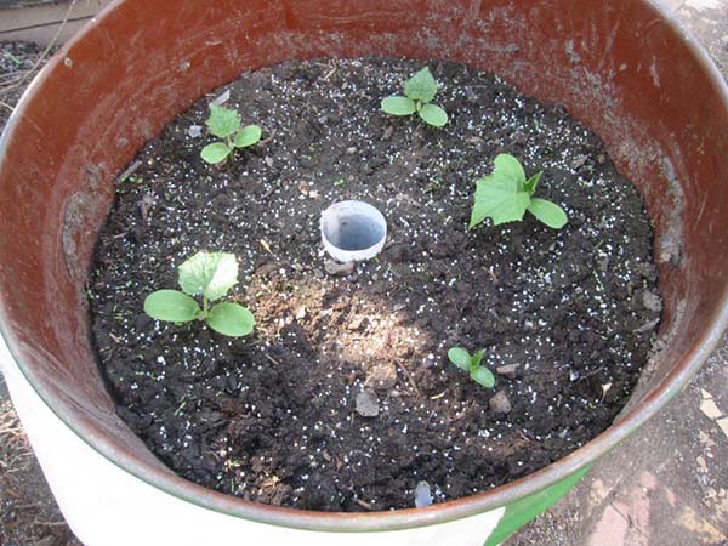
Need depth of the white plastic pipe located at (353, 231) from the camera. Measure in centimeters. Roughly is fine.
approx. 114 centimetres
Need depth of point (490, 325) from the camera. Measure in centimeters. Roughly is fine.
approx. 105 centimetres
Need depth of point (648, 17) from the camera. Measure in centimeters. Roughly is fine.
approx. 103 centimetres
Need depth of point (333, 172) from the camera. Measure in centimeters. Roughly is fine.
approx. 115 centimetres
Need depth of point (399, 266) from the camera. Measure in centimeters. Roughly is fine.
approx. 108 centimetres
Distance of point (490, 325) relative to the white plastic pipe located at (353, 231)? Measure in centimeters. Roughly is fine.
approx. 19 centimetres
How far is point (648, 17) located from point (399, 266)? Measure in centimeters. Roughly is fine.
approx. 35 centimetres
